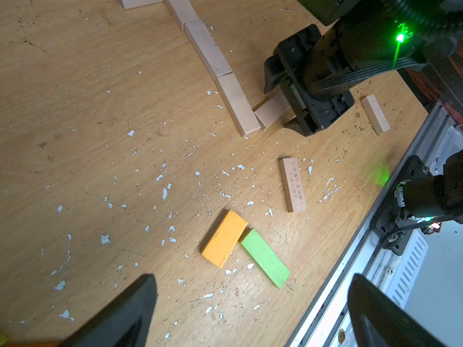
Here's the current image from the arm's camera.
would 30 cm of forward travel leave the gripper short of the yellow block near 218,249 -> No.
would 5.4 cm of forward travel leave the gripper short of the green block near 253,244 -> Yes.
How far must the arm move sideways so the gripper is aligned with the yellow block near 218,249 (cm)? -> Should be 3.5 cm to the left.
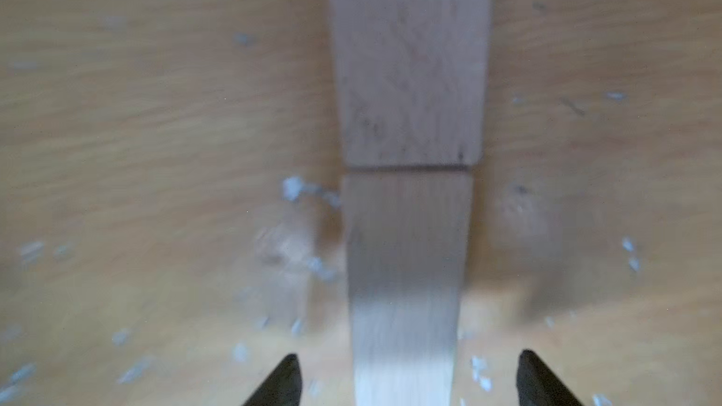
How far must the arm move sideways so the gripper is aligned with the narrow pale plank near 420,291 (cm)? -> Should be 0.4 cm to the right.
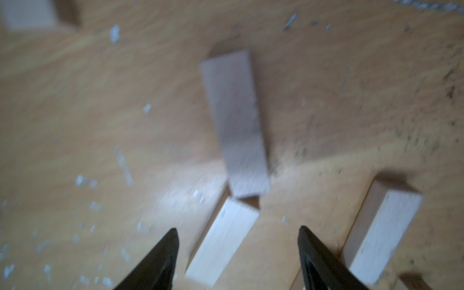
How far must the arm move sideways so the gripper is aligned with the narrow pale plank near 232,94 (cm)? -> Should be 0.2 cm to the left.
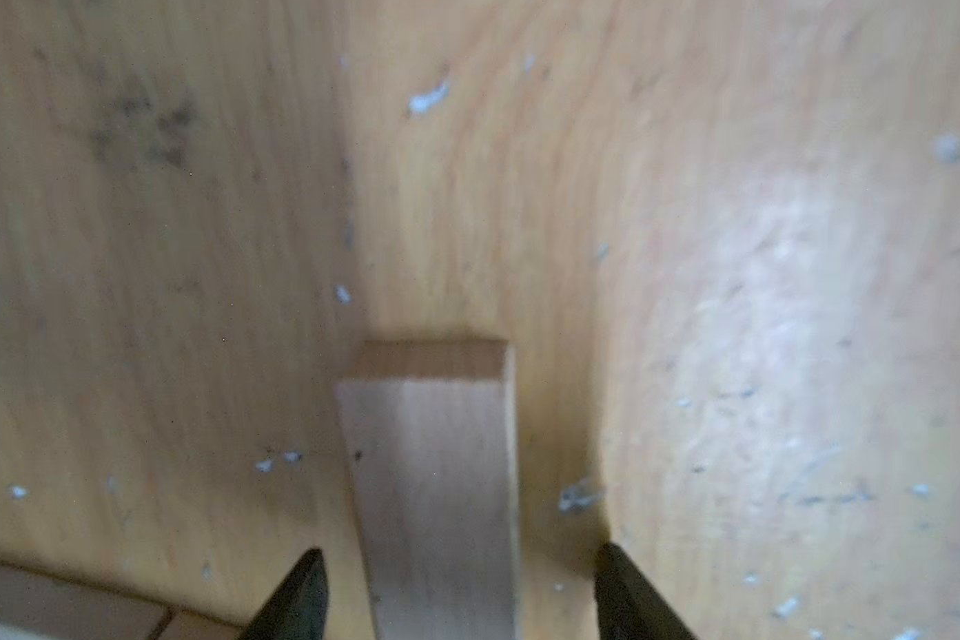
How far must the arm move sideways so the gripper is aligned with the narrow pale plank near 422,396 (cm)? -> Should be 0.5 cm to the left.
